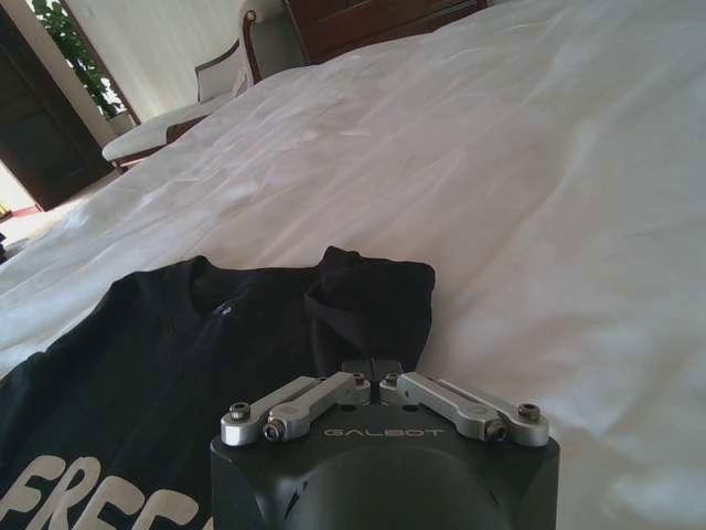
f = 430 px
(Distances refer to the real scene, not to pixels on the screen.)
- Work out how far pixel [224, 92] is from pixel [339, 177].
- My estimate is 337.4 centimeters.
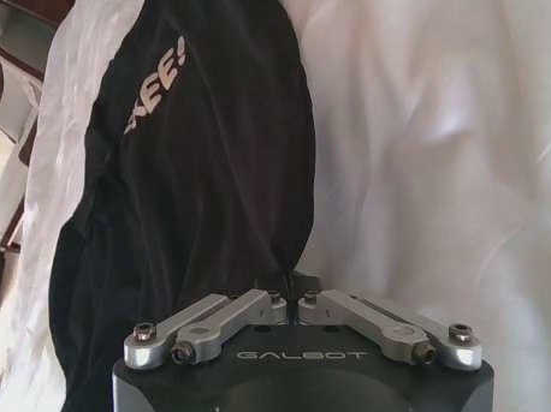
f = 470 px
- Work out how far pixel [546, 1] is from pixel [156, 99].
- My estimate is 46.1 centimeters.
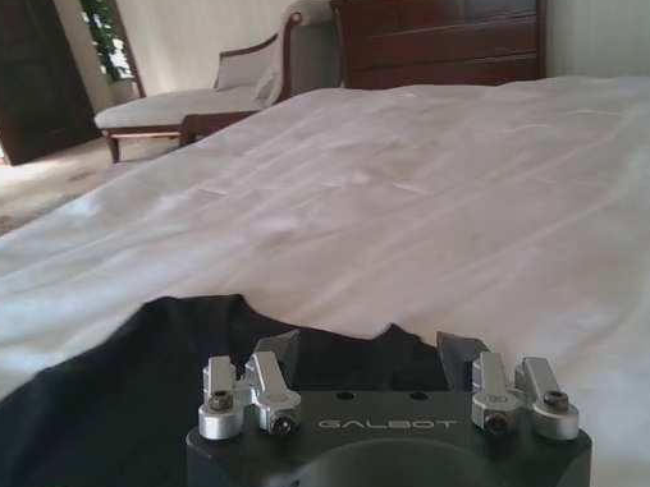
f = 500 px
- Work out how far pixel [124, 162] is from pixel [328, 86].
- My estimate is 163.4 centimeters.
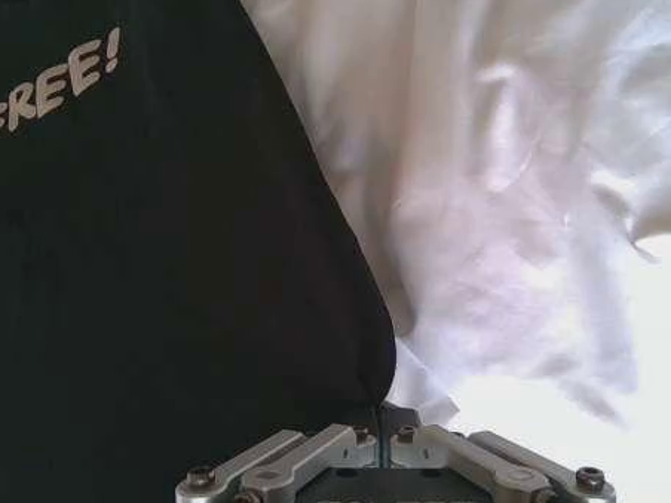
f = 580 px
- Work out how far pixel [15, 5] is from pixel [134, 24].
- My estimate is 21.6 centimeters.
